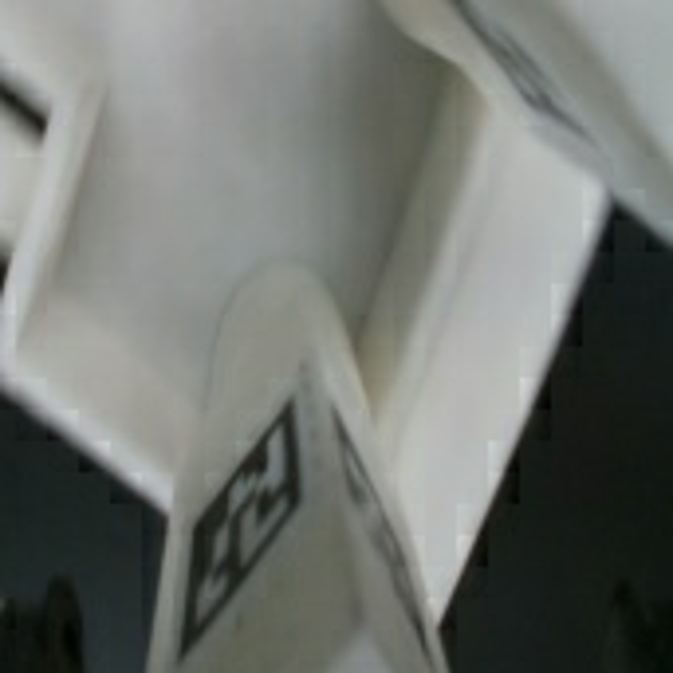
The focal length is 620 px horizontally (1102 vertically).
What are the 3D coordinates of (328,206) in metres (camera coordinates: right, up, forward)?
(-0.002, 0.017, 0.143)

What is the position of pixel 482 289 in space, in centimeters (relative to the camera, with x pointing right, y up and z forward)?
(2.8, 0.5, 12.3)

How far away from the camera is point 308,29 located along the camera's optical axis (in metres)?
0.135

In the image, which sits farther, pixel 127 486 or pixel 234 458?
pixel 127 486

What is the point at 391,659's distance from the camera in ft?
0.212

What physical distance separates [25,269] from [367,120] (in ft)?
0.241

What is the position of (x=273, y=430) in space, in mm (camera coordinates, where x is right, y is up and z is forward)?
(-10, -8, 97)

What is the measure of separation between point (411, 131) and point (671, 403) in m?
0.081

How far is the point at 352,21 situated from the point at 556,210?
0.159ft

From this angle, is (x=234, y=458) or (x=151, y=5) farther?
(x=151, y=5)

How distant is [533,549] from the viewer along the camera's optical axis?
0.553 feet

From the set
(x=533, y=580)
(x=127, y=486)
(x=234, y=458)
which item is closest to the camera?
(x=234, y=458)

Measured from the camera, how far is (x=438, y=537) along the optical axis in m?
0.131

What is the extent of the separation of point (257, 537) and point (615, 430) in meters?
0.115

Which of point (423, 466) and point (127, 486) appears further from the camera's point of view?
point (127, 486)

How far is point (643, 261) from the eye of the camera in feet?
0.515

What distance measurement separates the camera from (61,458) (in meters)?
0.146

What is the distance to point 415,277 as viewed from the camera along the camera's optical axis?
0.423 feet

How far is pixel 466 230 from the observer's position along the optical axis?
0.121 meters

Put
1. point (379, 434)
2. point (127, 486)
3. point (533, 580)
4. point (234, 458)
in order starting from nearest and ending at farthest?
point (234, 458), point (379, 434), point (127, 486), point (533, 580)

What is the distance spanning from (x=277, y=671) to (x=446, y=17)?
0.065 metres

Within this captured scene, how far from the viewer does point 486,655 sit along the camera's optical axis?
0.173 meters
